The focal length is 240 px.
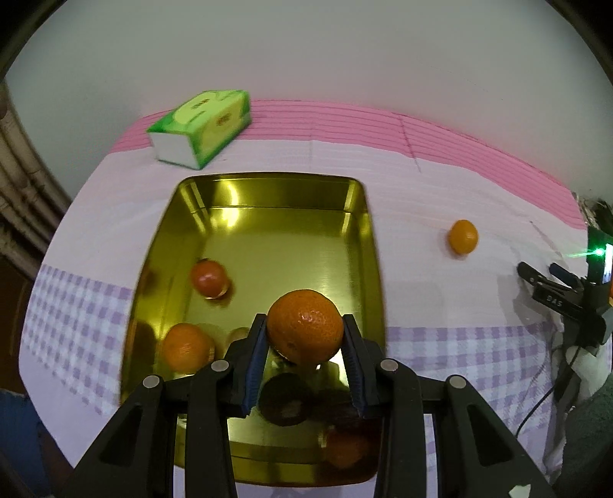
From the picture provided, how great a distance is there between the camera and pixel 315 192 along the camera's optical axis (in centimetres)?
21.5

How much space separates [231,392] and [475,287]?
9.70 inches

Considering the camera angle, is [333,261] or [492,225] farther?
[492,225]

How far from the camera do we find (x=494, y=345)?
17.1 cm

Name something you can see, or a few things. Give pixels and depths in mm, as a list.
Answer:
- green-and-white soft tissue pack (201, 128): 235 mm
- round orange mandarin (305, 331): 96 mm
- shiny gold rectangular metal tin (356, 245): 219 mm

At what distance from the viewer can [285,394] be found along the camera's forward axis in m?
0.13

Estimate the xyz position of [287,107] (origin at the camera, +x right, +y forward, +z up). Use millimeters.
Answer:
(-32, 356, 273)

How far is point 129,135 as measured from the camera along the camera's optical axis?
339 mm

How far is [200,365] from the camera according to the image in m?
0.14

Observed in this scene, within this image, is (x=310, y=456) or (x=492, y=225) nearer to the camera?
(x=310, y=456)

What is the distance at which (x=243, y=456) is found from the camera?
12.8 centimetres

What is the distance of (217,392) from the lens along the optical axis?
0.206 ft

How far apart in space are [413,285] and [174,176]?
312 millimetres

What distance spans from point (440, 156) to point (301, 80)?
27.4 centimetres

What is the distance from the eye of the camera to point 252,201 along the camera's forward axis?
0.23 meters

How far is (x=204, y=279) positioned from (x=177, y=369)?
7.2 centimetres

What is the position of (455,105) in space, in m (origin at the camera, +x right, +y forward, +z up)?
(0.290, 0.313, 0.299)

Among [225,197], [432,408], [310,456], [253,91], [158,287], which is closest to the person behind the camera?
[432,408]
